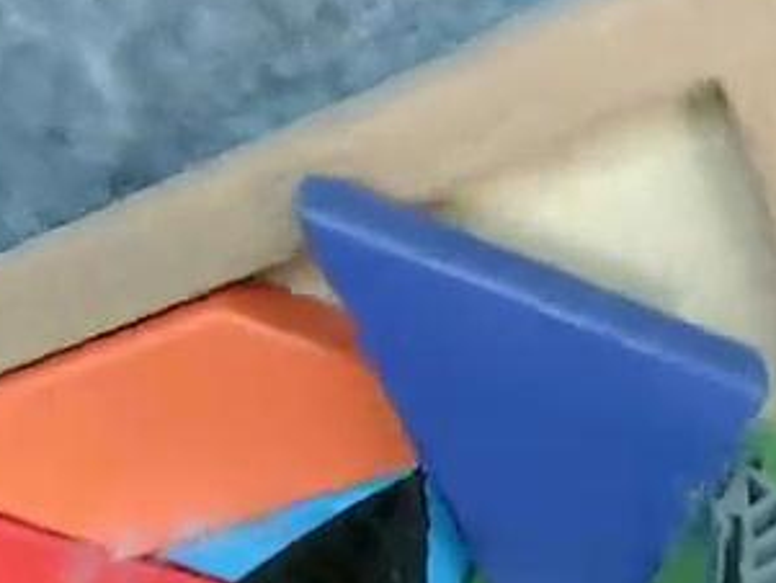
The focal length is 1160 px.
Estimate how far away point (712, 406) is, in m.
0.109
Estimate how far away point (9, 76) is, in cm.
11.4
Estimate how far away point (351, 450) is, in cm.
12.5
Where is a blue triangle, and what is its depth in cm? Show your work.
Pixel: (568, 411)
Edges: (420, 452), (677, 320)
Span in the image = √((677 − 420)² + (452 − 320)²) = 289 px
Actual span ≈ 2.8 cm
Distance from the camera = focal length × actual span ÷ span in the image = 1160 × 2.8 ÷ 289 = 11.2 cm
